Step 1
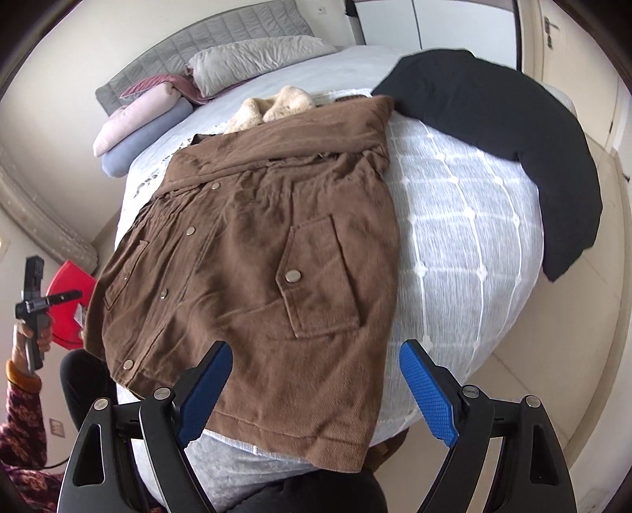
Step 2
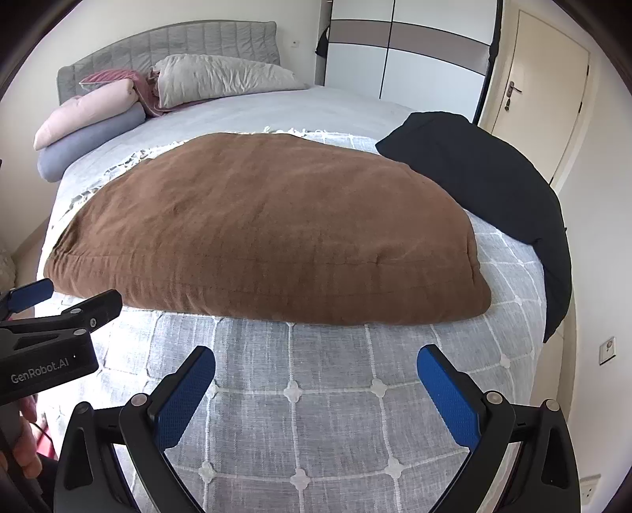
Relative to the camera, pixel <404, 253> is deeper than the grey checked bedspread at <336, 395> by 4 cm.
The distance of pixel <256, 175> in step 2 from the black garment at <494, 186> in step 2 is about 39 cm.
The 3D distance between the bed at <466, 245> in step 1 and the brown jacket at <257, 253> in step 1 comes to 23 cm.
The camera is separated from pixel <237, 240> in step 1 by 28 cm.
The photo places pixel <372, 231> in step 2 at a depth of 23 cm.
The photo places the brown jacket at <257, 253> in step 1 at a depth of 26 cm.
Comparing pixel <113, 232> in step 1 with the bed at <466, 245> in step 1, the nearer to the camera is the bed at <466, 245> in step 1.
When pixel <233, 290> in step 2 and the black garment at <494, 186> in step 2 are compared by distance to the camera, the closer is pixel <233, 290> in step 2.
